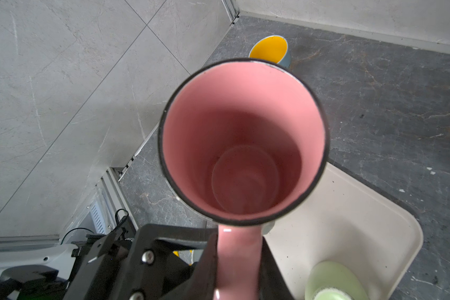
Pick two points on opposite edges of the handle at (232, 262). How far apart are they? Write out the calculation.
Real span ~ 1.8 cm
Edge pixels: (217, 261), (259, 264)
Apparent span = sqrt((259 - 217)**2 + (264 - 261)**2) = 42 px
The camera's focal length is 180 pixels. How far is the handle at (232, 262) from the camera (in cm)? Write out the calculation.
Distance = focal length * real span / apparent span = 180 * 1.8 / 42 = 7.7 cm
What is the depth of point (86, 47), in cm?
46.3
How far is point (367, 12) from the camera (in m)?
0.405
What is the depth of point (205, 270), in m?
0.067
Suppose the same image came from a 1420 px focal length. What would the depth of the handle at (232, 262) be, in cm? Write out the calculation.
Distance = focal length * real span / apparent span = 1420 * 1.8 / 42 = 60.9 cm
